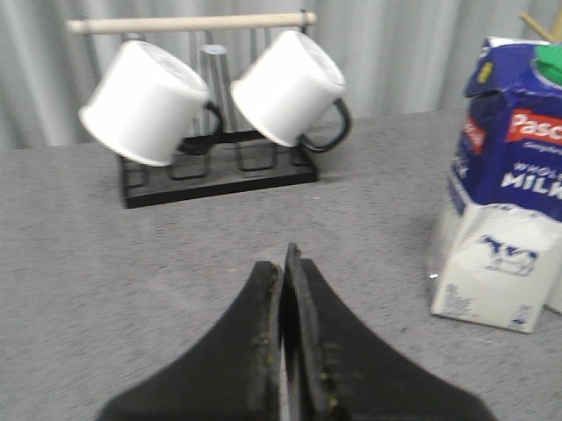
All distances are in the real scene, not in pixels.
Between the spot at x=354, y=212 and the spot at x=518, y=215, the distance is two hundred four millimetres.
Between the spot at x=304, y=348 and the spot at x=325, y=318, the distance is eight millimetres.
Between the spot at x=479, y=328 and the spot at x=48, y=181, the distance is four hundred eighty-six millimetres.
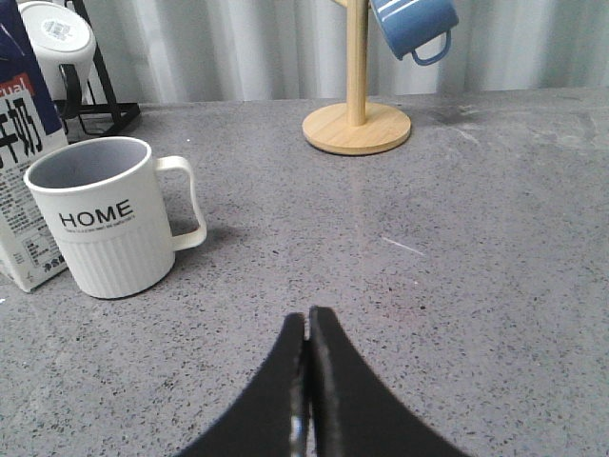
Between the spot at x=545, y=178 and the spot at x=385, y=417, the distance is four hundred thirty-seven millimetres.
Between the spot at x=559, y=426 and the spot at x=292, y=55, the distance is five hundred ninety-seven millimetres.
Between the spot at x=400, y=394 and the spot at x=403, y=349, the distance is thirty-two millimetres.
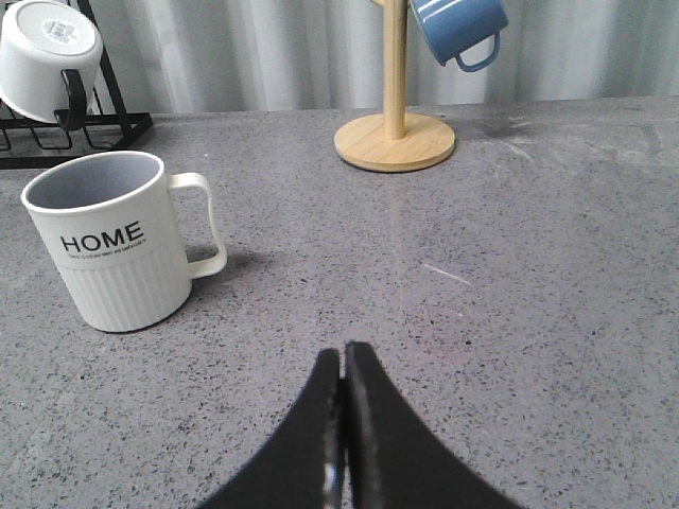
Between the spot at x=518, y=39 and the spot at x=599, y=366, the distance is five hundred four millimetres.
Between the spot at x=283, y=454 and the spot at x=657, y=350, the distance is two hundred ninety-eight millimetres.
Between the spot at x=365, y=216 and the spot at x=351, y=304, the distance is one hundred sixteen millimetres.
